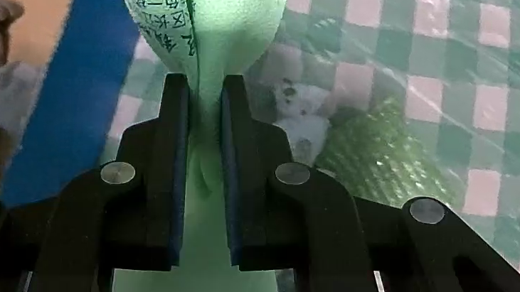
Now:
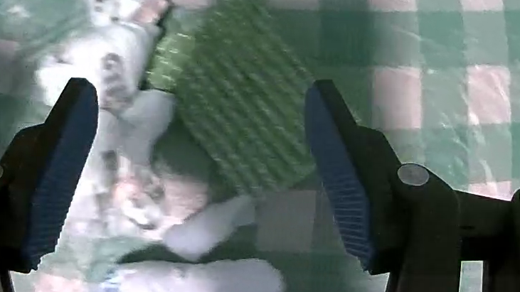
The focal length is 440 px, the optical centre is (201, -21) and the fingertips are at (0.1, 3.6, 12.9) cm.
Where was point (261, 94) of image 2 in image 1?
[396, 180]
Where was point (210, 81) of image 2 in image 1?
[362, 166]
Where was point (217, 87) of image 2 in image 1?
[366, 171]
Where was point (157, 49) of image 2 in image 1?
[327, 138]
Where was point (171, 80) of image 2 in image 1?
[332, 162]
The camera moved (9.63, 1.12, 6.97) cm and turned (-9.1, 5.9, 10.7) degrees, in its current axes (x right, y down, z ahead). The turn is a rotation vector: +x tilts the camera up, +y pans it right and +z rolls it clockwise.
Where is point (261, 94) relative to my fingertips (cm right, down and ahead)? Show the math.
In image 1: (396, 180)
Lens distortion: too large to triangulate
Depth by eye ~ 22.3 cm
Right of the camera ~ 3.1 cm
Down from the camera ~ 6.0 cm
Offset = (right, down, depth) - fingertips = (3.1, 6.0, 22.3) - (0.1, 3.6, 12.9) = (3.0, 2.4, 9.4) cm
Would closing now pinch that exact spot? no
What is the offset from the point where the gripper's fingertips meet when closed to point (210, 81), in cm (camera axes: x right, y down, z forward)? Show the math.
In image 1: (362, 166)
Lens distortion: too large to triangulate
Depth by eye ~ 23.0 cm
Right of the camera = (x - centre x) * depth / focal length = (210 - 201) * 23.0 / 440 = 0.5 cm
Down from the camera = (y - centre y) * depth / focal length = (81 - (-21)) * 23.0 / 440 = 5.3 cm
Offset = (right, down, depth) - fingertips = (0.5, 5.3, 23.0) - (0.1, 3.6, 12.9) = (0.4, 1.7, 10.1) cm
Would closing now pinch that exact spot? no
